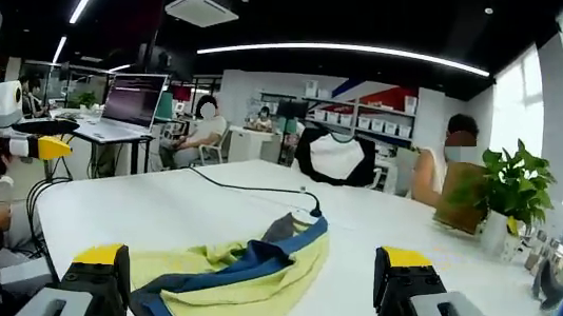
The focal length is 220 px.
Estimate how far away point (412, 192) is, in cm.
97.3
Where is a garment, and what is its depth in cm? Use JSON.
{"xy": [216, 299], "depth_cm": 24.0}
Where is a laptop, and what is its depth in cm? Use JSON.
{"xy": [132, 102], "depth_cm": 83.1}
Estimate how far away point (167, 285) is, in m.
0.235
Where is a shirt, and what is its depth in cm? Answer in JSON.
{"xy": [216, 125], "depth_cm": 260.1}
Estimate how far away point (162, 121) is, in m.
1.920
